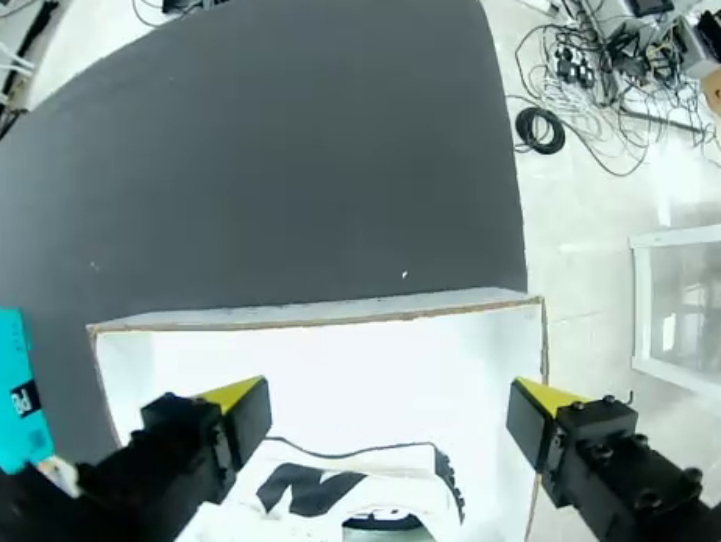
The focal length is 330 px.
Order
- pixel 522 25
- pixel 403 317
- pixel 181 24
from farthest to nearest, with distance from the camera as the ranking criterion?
1. pixel 522 25
2. pixel 181 24
3. pixel 403 317

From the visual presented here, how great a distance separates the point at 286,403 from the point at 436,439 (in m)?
0.156

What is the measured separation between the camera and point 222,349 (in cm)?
31.5

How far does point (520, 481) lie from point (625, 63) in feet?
5.212

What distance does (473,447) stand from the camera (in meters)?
0.293

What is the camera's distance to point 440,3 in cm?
29.3

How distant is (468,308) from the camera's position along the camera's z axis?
195 mm

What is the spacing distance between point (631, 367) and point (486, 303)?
1.398 metres

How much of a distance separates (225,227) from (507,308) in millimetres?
269

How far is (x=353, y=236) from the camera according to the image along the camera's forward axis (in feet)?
0.992

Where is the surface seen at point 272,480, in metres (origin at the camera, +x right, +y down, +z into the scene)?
(-0.087, 0.197, 0.258)

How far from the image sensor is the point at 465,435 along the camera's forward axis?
294 mm

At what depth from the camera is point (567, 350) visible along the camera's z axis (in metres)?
1.033

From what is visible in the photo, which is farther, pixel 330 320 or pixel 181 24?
pixel 181 24

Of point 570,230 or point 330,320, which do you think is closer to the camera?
point 330,320

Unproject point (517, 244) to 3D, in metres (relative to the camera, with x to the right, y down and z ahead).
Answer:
(0.150, -0.026, 0.291)

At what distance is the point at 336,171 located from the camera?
30.4cm

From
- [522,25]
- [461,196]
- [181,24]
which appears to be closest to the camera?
[461,196]

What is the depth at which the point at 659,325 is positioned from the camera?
3.149 feet

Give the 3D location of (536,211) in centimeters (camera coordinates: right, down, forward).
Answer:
(62.3, -21.3, 104.2)

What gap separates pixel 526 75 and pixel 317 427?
133.4 centimetres

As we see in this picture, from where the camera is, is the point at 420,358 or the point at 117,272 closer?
the point at 420,358

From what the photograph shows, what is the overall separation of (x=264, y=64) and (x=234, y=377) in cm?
34.3
